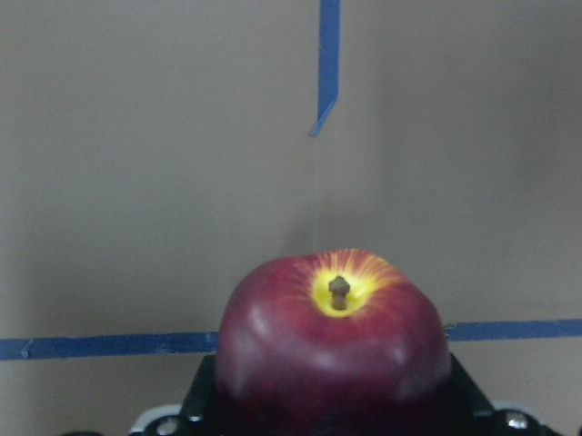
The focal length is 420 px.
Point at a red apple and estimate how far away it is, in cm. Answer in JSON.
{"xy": [350, 359], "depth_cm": 14.7}
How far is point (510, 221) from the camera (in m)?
0.22
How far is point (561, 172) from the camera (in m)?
0.22
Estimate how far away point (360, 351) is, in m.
0.15
